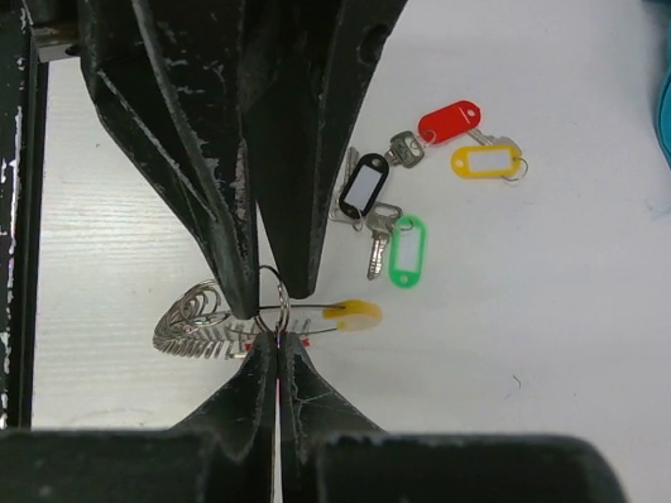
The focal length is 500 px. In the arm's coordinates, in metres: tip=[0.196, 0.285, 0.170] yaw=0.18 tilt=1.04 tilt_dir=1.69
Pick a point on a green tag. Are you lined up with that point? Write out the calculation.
Green tag: at (407, 245)
Where the gripper would land if lowered straight down: (251, 351)
Gap right in the picture ≈ 0.102 m
Gap up in the picture ≈ 0.070 m
Picture right, in the arm's axes = (cos(yaw), sin(yaw)) = (cos(0.18), sin(0.18)) = (0.984, 0.179)
Picture up, in the arm's axes = (-sin(yaw), cos(yaw)) = (-0.179, 0.984)
Move = gap right · picture right + gap up · picture up = 0.102 · (0.984, 0.179) + 0.070 · (-0.179, 0.984) = (0.088, 0.087) m
New position = tip + move = (0.196, 0.285) + (0.088, 0.087) = (0.284, 0.372) m
Distance to move = √(0.088² + 0.087²) = 0.124 m
Lined up (within 0.02 m)? 0.124 ≥ 0.02, so no
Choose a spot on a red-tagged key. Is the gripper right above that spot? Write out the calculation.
Red-tagged key: at (453, 120)
Where the gripper would land if lowered straight down: (251, 351)
Gap right in the picture ≈ 0.135 m
Gap up in the picture ≈ 0.157 m
Picture right, in the arm's axes = (cos(yaw), sin(yaw)) = (cos(0.18), sin(0.18)) = (0.984, 0.179)
Picture up, in the arm's axes = (-sin(yaw), cos(yaw)) = (-0.179, 0.984)
Move = gap right · picture right + gap up · picture up = 0.135 · (0.984, 0.179) + 0.157 · (-0.179, 0.984) = (0.105, 0.179) m
New position = tip + move = (0.196, 0.285) + (0.105, 0.179) = (0.301, 0.464) m
Distance to move = √(0.105² + 0.179²) = 0.208 m
Lined up (within 0.02 m)? 0.208 ≥ 0.02, so no
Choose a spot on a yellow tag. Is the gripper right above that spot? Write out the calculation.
Yellow tag: at (475, 161)
Where the gripper would land if lowered straight down: (251, 351)
Gap right in the picture ≈ 0.153 m
Gap up in the picture ≈ 0.131 m
Picture right, in the arm's axes = (cos(yaw), sin(yaw)) = (cos(0.18), sin(0.18)) = (0.984, 0.179)
Picture up, in the arm's axes = (-sin(yaw), cos(yaw)) = (-0.179, 0.984)
Move = gap right · picture right + gap up · picture up = 0.153 · (0.984, 0.179) + 0.131 · (-0.179, 0.984) = (0.127, 0.156) m
New position = tip + move = (0.196, 0.285) + (0.127, 0.156) = (0.323, 0.441) m
Distance to move = √(0.127² + 0.156²) = 0.201 m
Lined up (within 0.02 m)? 0.201 ≥ 0.02, so no
